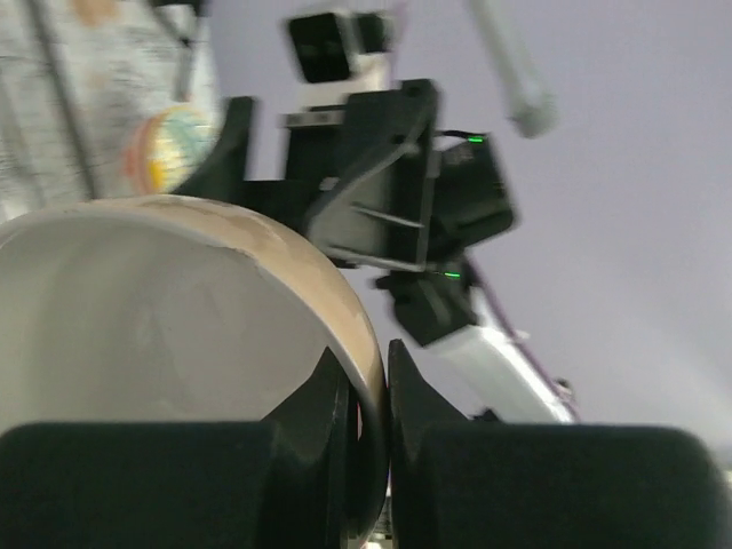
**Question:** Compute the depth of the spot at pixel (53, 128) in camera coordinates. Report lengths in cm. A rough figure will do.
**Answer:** 43 cm

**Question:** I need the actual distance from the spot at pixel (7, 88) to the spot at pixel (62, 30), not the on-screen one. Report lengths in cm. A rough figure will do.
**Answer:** 9 cm

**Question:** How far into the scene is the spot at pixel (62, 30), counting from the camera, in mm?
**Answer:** 441 mm

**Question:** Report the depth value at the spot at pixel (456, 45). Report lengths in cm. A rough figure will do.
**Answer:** 70 cm

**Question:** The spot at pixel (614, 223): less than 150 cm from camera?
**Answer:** yes

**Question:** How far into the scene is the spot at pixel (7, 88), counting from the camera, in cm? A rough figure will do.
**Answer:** 38 cm

